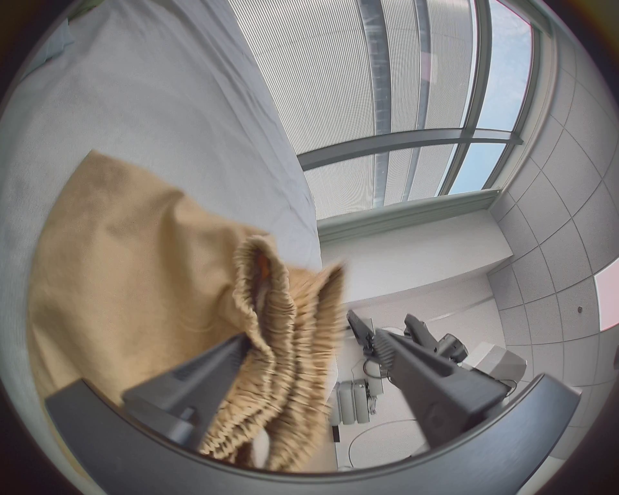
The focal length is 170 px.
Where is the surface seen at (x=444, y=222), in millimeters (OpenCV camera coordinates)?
(1813, -342, 1863)

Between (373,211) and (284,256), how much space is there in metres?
1.500

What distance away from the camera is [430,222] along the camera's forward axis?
191.4cm

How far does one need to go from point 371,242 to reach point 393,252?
29.6 centimetres

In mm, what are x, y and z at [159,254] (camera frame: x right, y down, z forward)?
(-121, 5, 106)

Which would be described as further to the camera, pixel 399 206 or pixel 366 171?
pixel 399 206

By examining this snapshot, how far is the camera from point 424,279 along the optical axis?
1678mm

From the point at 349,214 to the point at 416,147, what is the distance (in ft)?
3.037

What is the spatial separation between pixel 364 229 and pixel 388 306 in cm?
125.0

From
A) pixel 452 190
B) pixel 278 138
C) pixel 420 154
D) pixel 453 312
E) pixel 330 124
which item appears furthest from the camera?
pixel 453 312

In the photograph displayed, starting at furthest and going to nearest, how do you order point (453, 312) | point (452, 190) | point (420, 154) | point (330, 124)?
point (453, 312) > point (452, 190) > point (420, 154) > point (330, 124)

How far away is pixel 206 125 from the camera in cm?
21.6

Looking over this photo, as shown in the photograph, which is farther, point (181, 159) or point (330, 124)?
point (330, 124)

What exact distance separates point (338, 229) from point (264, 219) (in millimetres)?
1533

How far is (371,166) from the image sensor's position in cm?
132.9

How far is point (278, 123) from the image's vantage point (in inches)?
29.66

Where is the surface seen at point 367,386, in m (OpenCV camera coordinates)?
(0.729, 1.733, 1.658)

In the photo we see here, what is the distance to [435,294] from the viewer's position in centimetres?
212.9

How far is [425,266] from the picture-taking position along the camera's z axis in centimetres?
172.8

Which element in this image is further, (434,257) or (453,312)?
(453,312)

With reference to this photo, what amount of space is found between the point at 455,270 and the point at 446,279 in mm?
158

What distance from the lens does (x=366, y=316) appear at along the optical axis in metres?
2.251

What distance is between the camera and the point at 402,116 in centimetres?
99.1
